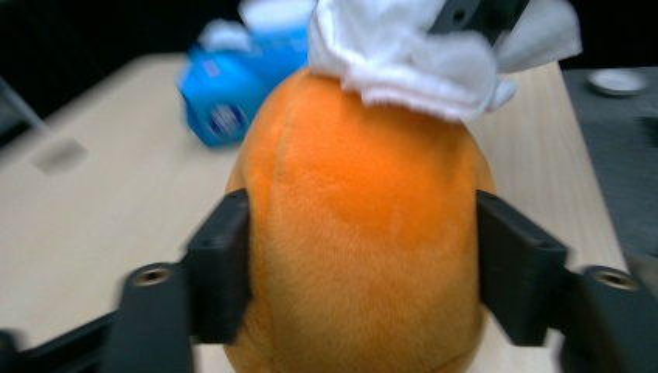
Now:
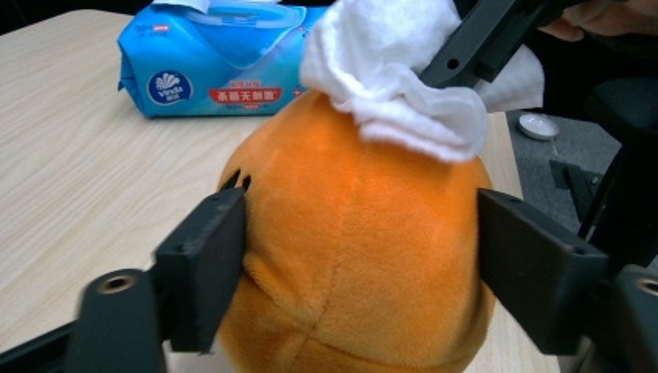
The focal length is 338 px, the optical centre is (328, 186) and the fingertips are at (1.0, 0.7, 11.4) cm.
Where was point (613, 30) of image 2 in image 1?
out of view
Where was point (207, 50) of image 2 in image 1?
[251, 79]
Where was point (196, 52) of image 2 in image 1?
[242, 82]
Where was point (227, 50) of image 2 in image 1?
[268, 74]
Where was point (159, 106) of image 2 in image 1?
[218, 136]
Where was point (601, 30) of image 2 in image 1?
out of view
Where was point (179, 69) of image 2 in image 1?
[230, 101]
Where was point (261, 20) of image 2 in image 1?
[293, 40]
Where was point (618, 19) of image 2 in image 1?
out of view
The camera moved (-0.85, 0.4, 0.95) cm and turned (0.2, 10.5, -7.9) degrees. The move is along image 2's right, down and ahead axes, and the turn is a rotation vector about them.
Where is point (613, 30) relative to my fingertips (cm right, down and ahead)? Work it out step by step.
In image 1: out of view, so can't triangulate
Depth ≈ 17.5 cm
Right of the camera ≈ 14.9 cm
Down from the camera ≈ -8.2 cm
From the fingertips = (right, down, depth) − fingertips = (14.9, -8.2, 17.5) − (1.0, 0.7, 11.4) = (13.9, -8.9, 6.1) cm
Is that point where the fingertips would close? no
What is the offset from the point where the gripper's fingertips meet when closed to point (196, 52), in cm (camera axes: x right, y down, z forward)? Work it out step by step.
In image 1: (242, 82)
Lens distortion: small
Without the rotation = (242, 82) rotated by (-0.2, -10.5, 7.9) degrees = (189, 61)
Shift in y = 61 − 52 = 9 px, too small to triangulate
Depth ≈ 26.8 cm
Right of the camera ≈ -10.6 cm
Down from the camera ≈ -10.8 cm
From the fingertips = (right, down, depth) − fingertips = (-10.6, -10.8, 26.8) − (1.0, 0.7, 11.4) = (-11.6, -11.5, 15.4) cm
Is that point where the fingertips would close? no
